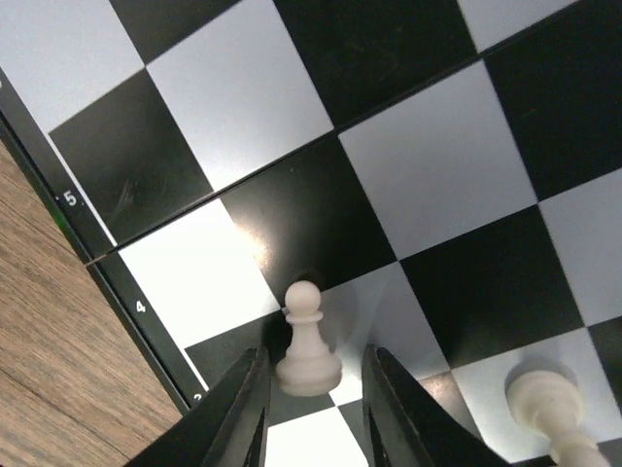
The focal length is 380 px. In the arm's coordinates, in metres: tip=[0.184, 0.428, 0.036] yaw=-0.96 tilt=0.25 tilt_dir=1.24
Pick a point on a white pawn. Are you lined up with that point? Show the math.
White pawn: pixel (309, 370)
Going straight down, the gripper lands at: (315, 370)
Error right in the picture ≈ 0.000 m
Error up in the picture ≈ 0.006 m
Picture right, in the arm's axes = (cos(yaw), sin(yaw)) = (cos(-0.96), sin(-0.96)) = (0.574, -0.819)
Picture up, in the arm's axes = (-sin(yaw), cos(yaw)) = (0.819, 0.574)
Move = error right · picture right + error up · picture up = 0.000 · (0.574, -0.819) + 0.006 · (0.819, 0.574) = (0.005, 0.003) m
Target = tip + move = (0.184, 0.428) + (0.005, 0.003) = (0.189, 0.431) m
Length of the move = √(0.005² + 0.003²) = 0.006 m
Lined up (within 0.02 m)? 0.006 < 0.02, so yes
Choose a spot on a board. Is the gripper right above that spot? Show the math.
Board: pixel (411, 156)
Going straight down, the gripper lands at: (315, 370)
Error right in the picture ≈ 0.021 m
Error up in the picture ≈ 0.053 m
Picture right, in the arm's axes = (cos(yaw), sin(yaw)) = (cos(-0.96), sin(-0.96)) = (0.574, -0.819)
Picture up, in the arm's axes = (-sin(yaw), cos(yaw)) = (0.819, 0.574)
Move = error right · picture right + error up · picture up = 0.021 · (0.574, -0.819) + 0.053 · (0.819, 0.574) = (0.055, 0.013) m
Target = tip + move = (0.184, 0.428) + (0.055, 0.013) = (0.239, 0.441) m
Length of the move = √(0.055² + 0.013²) = 0.057 m
Lined up (within 0.02 m)? 0.057 ≥ 0.02, so no
